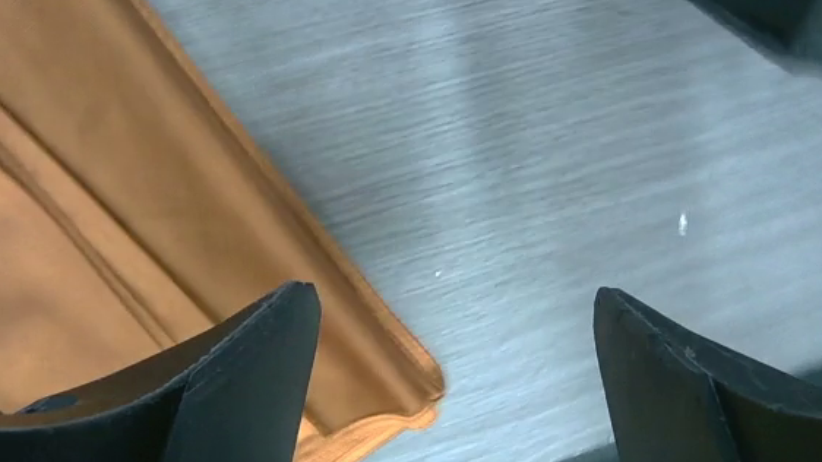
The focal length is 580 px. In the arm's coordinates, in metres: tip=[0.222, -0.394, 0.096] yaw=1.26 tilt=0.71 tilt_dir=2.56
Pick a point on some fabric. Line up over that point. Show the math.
Fabric: pixel (148, 221)
Spot straight below the gripper: (407, 240)
Error right in the picture ≈ -0.092 m
Error up in the picture ≈ 0.011 m
Picture right, in the arm's axes = (cos(yaw), sin(yaw)) = (cos(1.26), sin(1.26)) = (0.306, 0.952)
Picture up, in the arm's axes = (-sin(yaw), cos(yaw)) = (-0.952, 0.306)
Move = error right * picture right + error up * picture up = -0.092 * (0.306, 0.952) + 0.011 * (-0.952, 0.306) = (-0.039, -0.084) m
Goal = tip + move = (0.222, -0.394) + (-0.039, -0.084) = (0.183, -0.478) m
Length of the move = sqrt((-0.039)^2 + (-0.084)^2) = 0.093 m
Already lined up (within 0.02 m)? 0.093 >= 0.02, so no
